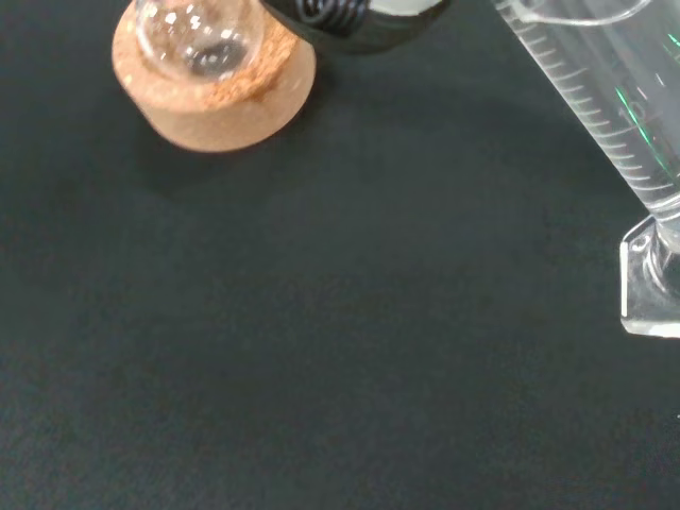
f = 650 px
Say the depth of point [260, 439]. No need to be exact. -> 23 cm
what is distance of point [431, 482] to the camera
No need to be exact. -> 21 cm
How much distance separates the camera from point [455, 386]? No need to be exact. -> 22 cm
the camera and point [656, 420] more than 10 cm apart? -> Yes
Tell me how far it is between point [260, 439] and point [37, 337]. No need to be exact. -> 10 cm
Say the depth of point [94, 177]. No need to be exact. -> 28 cm
